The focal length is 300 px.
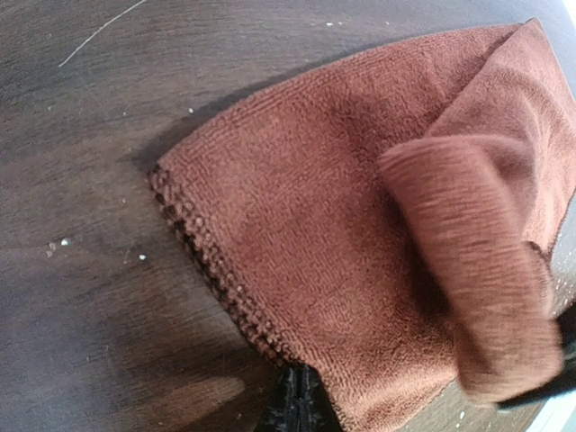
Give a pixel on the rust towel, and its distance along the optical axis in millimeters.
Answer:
(333, 234), 98 millimeters

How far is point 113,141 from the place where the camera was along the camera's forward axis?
0.075 meters

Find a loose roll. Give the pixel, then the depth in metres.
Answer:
[486,288], 0.064 metres

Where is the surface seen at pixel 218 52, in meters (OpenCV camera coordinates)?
(-0.025, -0.057, 0.087)

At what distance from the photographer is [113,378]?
0.240 feet

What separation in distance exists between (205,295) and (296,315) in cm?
2.8

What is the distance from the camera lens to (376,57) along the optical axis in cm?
10.8

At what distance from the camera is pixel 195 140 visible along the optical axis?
0.272 feet

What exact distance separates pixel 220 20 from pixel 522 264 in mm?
119

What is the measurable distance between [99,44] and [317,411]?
0.411 ft

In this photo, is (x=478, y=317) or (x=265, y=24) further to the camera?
(x=265, y=24)

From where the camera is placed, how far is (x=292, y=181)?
0.308 feet

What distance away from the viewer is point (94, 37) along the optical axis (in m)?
0.070

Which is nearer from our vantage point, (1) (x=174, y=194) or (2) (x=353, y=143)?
(1) (x=174, y=194)

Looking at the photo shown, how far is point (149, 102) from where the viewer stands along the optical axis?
0.259 feet

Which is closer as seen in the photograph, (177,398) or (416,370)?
(177,398)

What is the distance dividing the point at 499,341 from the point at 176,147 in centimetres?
10.5

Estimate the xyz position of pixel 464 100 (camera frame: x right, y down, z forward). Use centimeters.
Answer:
(7.9, -5.8, 11.9)

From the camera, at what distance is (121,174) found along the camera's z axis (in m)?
0.076
